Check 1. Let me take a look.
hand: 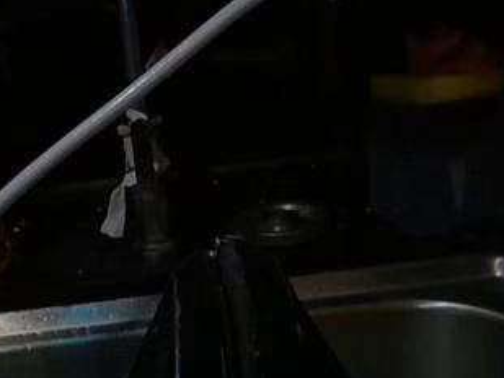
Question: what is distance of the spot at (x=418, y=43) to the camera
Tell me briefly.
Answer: Estimated at 50.9 cm.

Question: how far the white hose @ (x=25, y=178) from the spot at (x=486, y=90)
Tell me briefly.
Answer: Best guess: 33.3 cm.

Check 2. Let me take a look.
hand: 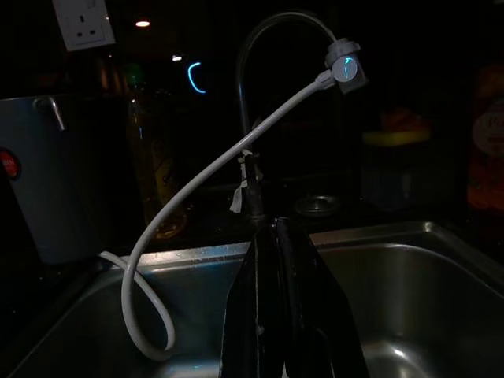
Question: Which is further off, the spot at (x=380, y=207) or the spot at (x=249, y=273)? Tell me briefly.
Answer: The spot at (x=380, y=207) is deeper.

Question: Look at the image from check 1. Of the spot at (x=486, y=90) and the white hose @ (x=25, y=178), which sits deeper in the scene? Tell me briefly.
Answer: The spot at (x=486, y=90) is more distant.

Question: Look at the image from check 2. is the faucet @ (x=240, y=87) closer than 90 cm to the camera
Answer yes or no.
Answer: yes

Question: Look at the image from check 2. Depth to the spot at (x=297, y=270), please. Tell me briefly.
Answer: The camera is 7.4 cm from the spot at (x=297, y=270).

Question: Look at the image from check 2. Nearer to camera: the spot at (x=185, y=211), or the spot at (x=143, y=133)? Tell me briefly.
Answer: The spot at (x=143, y=133) is closer.

